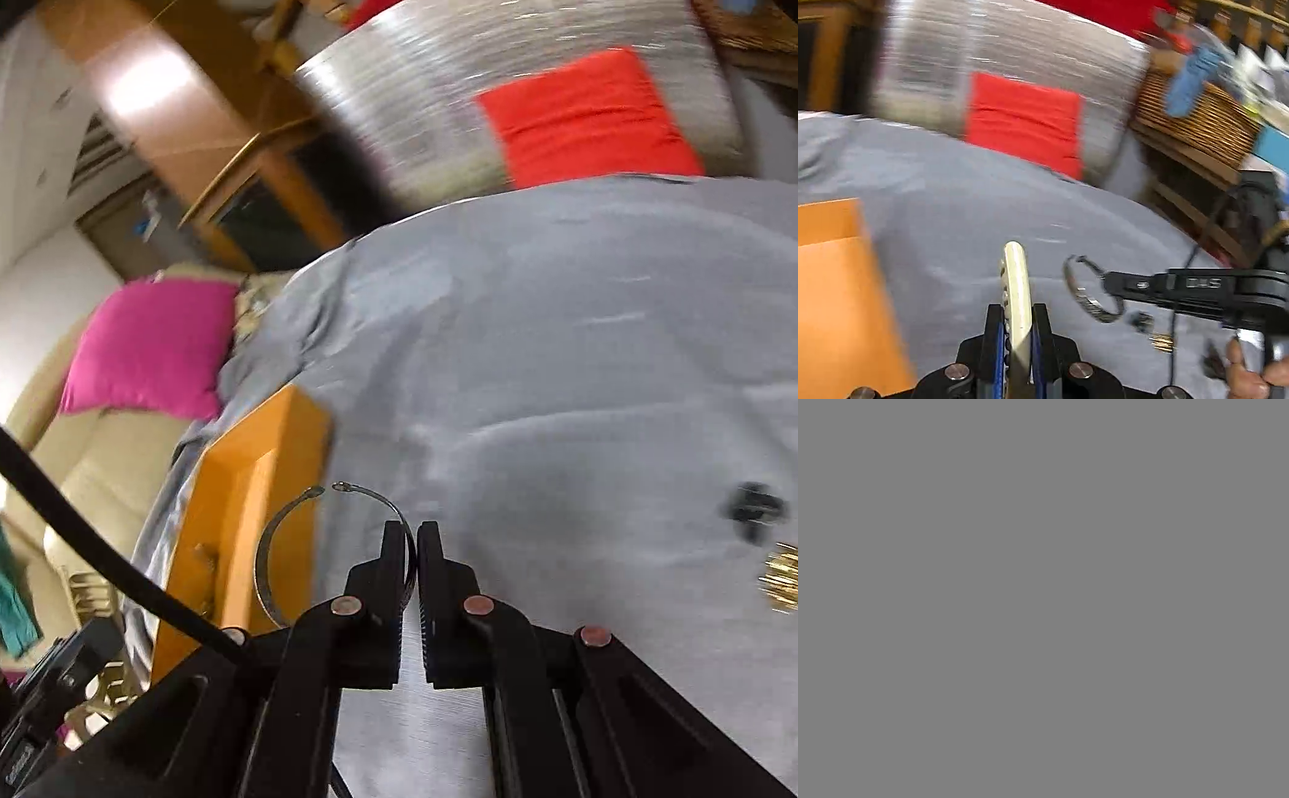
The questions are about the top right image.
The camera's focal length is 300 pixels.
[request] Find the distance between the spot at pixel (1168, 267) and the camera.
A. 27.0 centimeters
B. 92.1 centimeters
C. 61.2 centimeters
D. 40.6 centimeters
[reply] C. 61.2 centimeters
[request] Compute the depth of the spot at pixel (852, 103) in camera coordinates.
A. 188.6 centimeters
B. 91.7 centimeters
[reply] B. 91.7 centimeters
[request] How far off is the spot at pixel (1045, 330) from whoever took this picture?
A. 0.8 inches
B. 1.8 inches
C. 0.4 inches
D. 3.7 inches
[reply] D. 3.7 inches
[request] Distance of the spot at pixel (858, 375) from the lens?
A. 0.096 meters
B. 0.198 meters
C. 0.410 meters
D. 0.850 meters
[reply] B. 0.198 meters
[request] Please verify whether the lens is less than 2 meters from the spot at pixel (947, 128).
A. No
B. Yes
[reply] B. Yes
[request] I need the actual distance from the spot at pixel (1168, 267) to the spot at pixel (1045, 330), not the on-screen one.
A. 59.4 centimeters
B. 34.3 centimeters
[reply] A. 59.4 centimeters
